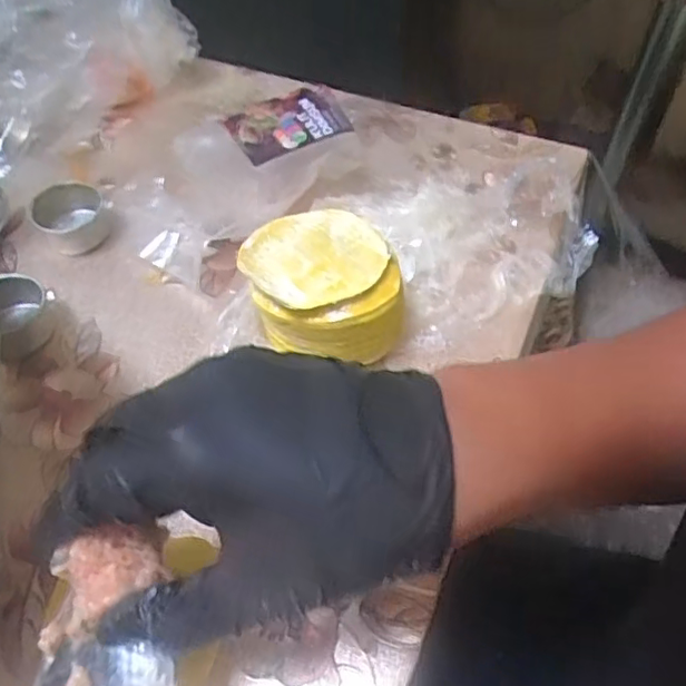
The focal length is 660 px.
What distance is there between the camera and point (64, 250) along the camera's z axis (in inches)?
15.89

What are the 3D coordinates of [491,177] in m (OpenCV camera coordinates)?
(0.102, -0.113, 0.451)

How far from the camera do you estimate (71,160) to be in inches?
17.70

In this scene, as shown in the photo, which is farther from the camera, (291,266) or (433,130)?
(433,130)

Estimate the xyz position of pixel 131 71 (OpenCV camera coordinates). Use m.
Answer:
(-0.153, -0.197, 0.479)

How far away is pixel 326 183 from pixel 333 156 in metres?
0.017

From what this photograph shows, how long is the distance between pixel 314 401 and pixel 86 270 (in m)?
0.259

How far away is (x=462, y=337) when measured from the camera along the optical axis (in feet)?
1.201

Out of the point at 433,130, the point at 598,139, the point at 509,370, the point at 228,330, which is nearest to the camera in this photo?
the point at 509,370

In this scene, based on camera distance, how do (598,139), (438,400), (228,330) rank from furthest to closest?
1. (598,139)
2. (228,330)
3. (438,400)

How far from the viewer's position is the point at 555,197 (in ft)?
1.439

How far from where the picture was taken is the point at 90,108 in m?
0.479

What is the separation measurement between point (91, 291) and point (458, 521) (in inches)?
10.97

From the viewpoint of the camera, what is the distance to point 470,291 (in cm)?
38.2

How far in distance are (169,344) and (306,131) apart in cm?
15.1

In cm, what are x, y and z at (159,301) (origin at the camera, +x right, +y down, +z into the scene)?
(-10.6, -2.4, 38.1)

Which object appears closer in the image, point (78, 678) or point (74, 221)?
point (78, 678)

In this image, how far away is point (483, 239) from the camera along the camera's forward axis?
1.341ft

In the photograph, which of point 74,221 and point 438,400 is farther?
point 74,221

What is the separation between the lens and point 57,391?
34.4cm

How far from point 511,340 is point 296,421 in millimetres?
217

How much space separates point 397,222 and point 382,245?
0.071 meters

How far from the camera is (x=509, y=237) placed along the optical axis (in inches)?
16.32
